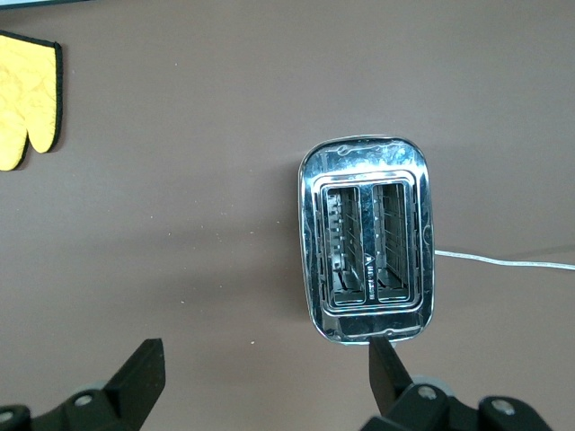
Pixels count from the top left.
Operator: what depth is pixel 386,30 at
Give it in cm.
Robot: 55.5 cm, roughly.
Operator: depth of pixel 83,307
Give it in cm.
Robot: It's 61.9 cm away.
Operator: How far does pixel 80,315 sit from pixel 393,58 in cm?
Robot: Somewhere around 70.0 cm.
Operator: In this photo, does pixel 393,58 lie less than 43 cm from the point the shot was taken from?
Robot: No
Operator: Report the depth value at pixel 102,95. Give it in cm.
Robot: I'd say 58.5 cm.
